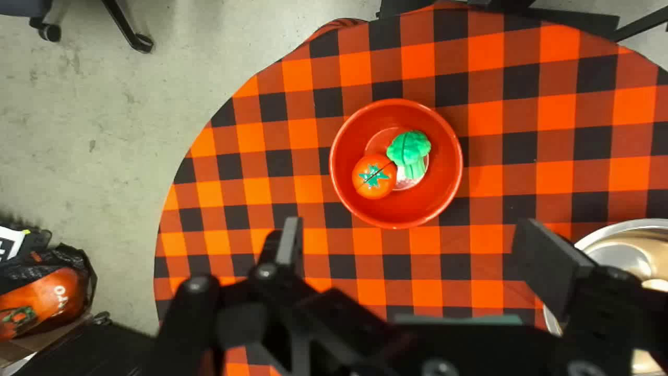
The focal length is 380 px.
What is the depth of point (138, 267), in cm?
178.0
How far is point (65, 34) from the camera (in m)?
1.628
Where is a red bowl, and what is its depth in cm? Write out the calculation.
Location: (396, 113)
Edges: (329, 164), (463, 164)
Size in pixels = 463 − 329 = 134 px
Real size ≈ 17.3 cm
Depth = focal length × real size / size in pixels = 380 × 17.3 / 134 = 49.1 cm
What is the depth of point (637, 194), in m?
0.470
